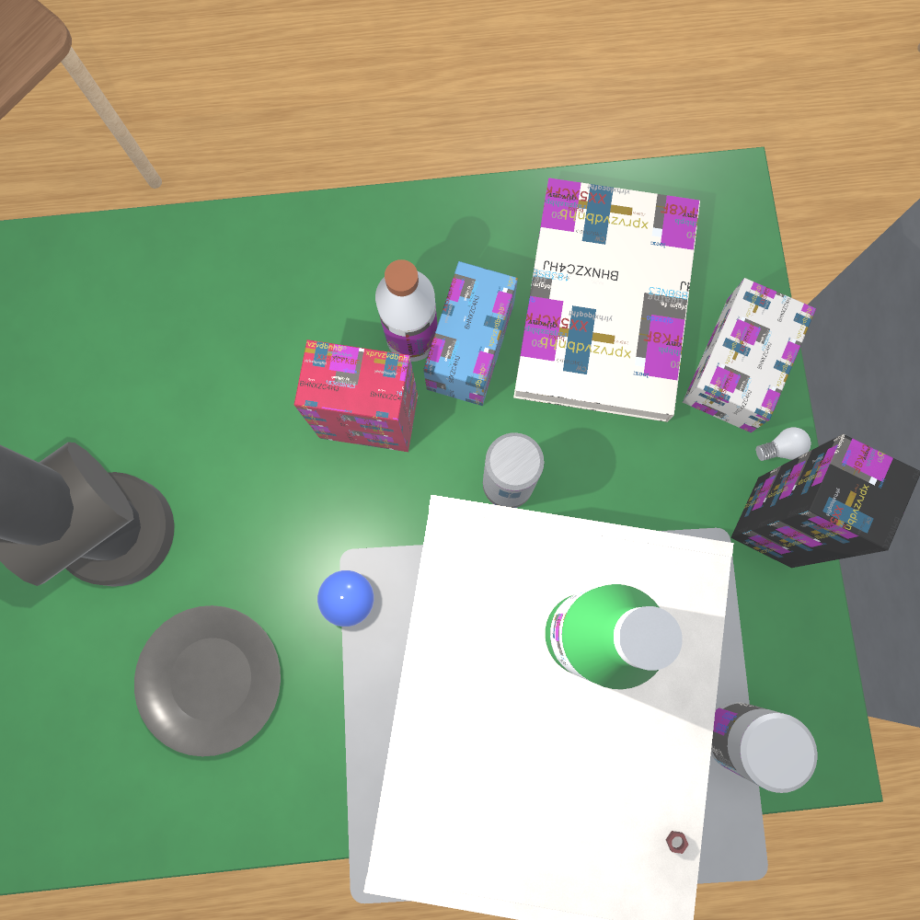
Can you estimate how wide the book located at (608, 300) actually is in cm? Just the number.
16.4
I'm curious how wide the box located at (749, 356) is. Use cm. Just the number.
8.4
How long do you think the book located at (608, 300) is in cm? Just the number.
24.5
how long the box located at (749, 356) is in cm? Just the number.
14.0
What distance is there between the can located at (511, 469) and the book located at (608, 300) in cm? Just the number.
25.1
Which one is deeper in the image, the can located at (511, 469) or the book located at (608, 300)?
book
